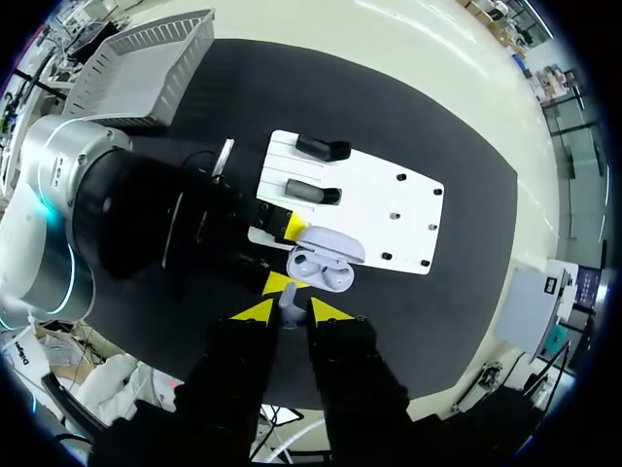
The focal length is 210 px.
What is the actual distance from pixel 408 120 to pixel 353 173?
0.513 feet

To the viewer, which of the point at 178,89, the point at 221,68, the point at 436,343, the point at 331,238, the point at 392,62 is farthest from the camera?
the point at 436,343

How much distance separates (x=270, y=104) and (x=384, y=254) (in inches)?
10.80

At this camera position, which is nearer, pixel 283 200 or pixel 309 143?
pixel 309 143

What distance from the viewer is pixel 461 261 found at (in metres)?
0.302

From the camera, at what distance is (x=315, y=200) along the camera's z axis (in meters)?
0.251

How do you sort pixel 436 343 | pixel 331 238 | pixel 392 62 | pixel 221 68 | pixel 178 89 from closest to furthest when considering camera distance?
pixel 331 238, pixel 178 89, pixel 221 68, pixel 392 62, pixel 436 343

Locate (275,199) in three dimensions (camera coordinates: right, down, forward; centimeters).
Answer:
(-3.1, -3.5, 26.4)

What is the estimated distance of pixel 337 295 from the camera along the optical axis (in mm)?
281

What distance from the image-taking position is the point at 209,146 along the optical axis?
0.256 metres

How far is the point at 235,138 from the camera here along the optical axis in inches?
10.20

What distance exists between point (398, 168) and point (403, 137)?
0.197ft

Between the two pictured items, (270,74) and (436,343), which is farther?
(436,343)

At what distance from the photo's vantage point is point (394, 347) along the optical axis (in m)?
0.296

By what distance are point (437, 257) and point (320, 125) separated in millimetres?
290

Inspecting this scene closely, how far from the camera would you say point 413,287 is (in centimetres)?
29.3

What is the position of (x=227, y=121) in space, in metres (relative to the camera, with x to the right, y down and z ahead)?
(-0.103, -0.153, 0.256)

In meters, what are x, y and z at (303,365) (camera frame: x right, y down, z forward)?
(0.007, 0.226, 0.283)

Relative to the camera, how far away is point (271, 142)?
25.9cm

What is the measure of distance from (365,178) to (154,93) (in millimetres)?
319

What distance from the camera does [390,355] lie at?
297 mm

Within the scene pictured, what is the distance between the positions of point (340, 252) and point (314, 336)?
62 mm

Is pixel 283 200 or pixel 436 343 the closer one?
pixel 283 200
